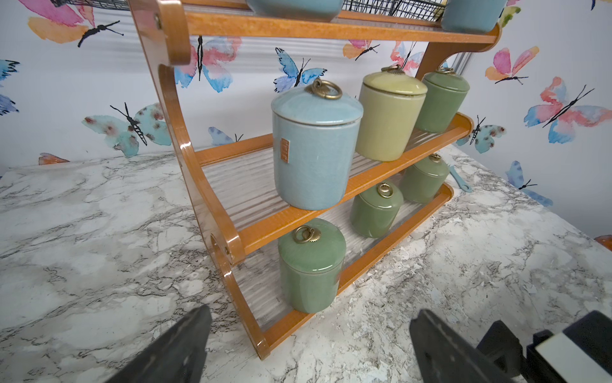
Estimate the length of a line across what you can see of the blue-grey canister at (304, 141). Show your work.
Physical span ~ 7.0 cm
Endpoints: (272, 134), (353, 153)
Span in the image = sqrt((353 - 272)**2 + (153 - 134)**2) = 83 px
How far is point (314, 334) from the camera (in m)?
0.280
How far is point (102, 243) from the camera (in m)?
0.323
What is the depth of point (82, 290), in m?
0.278
